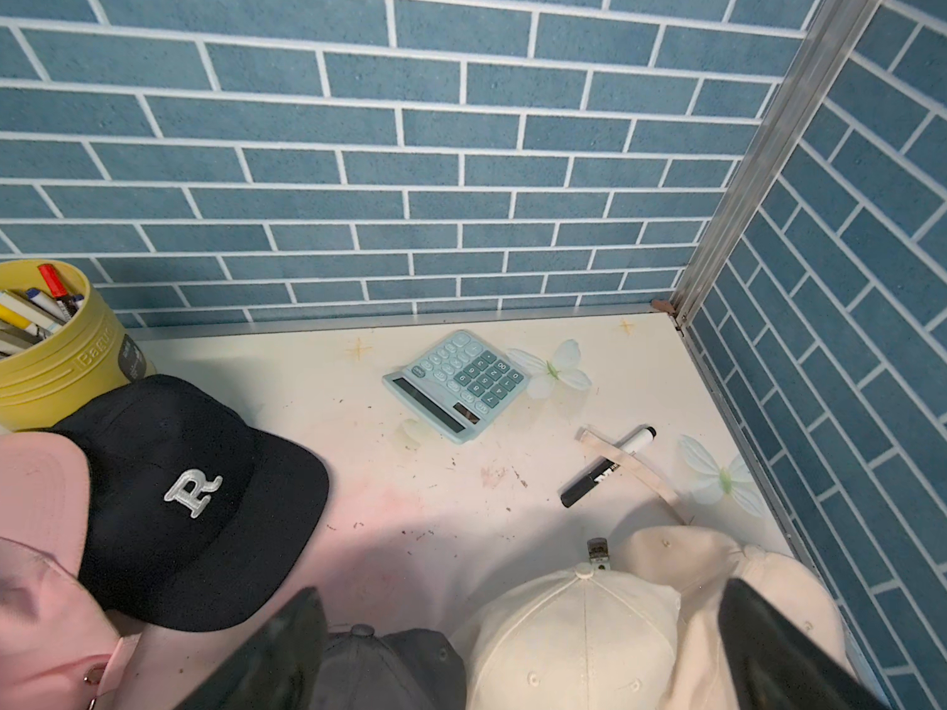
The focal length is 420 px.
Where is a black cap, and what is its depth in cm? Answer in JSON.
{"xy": [209, 494], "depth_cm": 36.9}
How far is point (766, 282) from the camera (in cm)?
56.6
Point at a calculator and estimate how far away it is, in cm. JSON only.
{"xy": [461, 384], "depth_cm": 52.1}
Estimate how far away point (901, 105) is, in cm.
40.2
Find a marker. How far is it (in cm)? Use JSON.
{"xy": [645, 433], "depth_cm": 52.8}
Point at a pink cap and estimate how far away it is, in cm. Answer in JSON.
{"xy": [12, 646], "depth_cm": 27.0}
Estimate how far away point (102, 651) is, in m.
0.311
